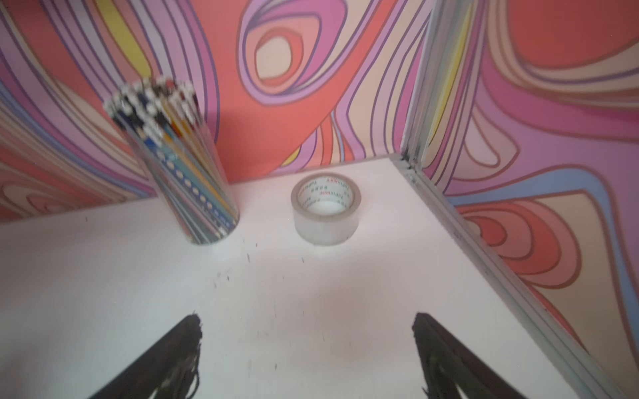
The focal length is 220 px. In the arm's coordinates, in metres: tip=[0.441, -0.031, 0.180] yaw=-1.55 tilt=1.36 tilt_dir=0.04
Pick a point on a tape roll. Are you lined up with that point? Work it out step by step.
Tape roll: pixel (324, 207)
Where the gripper would land, going straight down: below the image
Gap right in the image ~ 0.014 m
Gap up in the image ~ 0.233 m
Image right, in the arm's axes = (cos(yaw), sin(yaw)) = (cos(-1.55), sin(-1.55)) = (0.021, -1.000)
Image up, in the arm's axes = (-sin(yaw), cos(yaw)) = (1.000, 0.021)
Move = gap right * image right + gap up * image up = 0.014 * (0.021, -1.000) + 0.233 * (1.000, 0.021) = (0.233, -0.009) m
New position = tip + move = (0.441, -0.031) + (0.233, -0.009) = (0.674, -0.040) m
Distance to move = sqrt(0.233**2 + (-0.009)**2) = 0.233 m
Lined up (within 0.02 m)? 0.233 >= 0.02, so no
